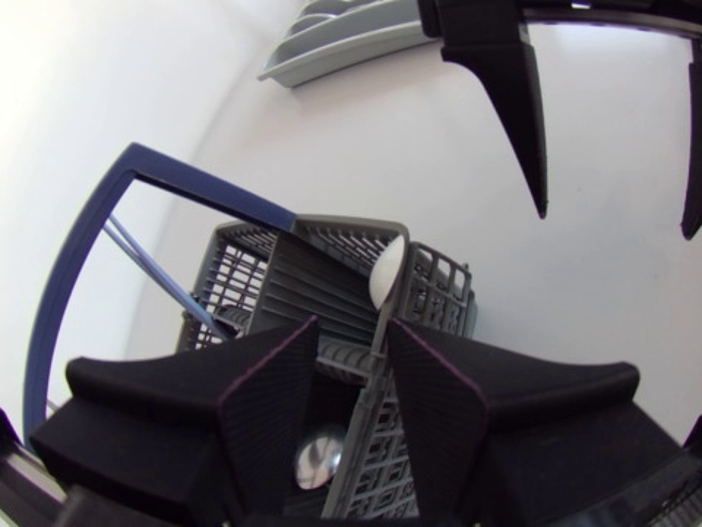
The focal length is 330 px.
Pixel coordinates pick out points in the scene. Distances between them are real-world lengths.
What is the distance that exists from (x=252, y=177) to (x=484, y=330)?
37.8 cm

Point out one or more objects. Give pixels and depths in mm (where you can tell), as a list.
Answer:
- basket wall (388, 438): 124 mm
- round-ended grey handle (385, 274): 124 mm
- organizer (335, 35)
- spoon bowl (315, 457): 121 mm

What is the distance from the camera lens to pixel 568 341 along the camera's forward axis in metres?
0.17

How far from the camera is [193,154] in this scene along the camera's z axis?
0.67 metres

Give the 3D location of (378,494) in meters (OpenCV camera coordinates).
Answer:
(0.012, 0.102, 0.121)

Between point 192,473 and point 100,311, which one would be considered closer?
point 192,473

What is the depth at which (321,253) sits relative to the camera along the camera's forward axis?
0.18 metres

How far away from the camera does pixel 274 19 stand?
2.521ft

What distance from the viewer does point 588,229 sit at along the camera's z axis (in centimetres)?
17.8

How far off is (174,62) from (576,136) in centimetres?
78.7

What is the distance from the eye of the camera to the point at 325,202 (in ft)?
1.10

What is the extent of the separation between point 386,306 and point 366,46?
37.6cm

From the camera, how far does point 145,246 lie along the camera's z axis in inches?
23.72

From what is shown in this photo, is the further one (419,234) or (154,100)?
(154,100)

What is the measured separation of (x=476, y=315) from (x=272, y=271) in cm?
13.2

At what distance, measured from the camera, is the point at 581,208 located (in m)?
0.18

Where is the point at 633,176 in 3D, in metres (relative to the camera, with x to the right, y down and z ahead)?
(0.198, -0.056, 0.163)

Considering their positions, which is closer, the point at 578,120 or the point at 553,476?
the point at 553,476
